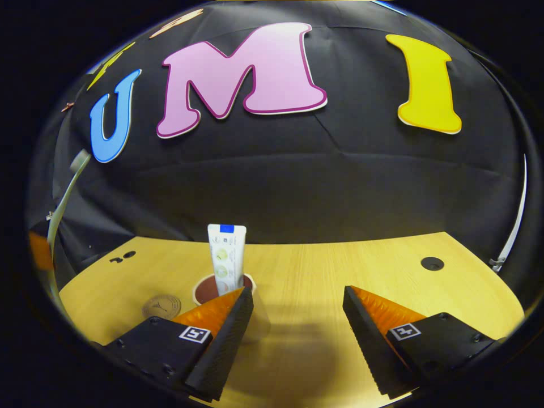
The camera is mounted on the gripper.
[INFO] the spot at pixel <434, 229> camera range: 13.3 in
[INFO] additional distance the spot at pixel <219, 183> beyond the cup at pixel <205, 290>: 7.5 in
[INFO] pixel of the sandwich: no sandwich visible
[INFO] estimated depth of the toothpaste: 7.7 in
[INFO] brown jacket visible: no
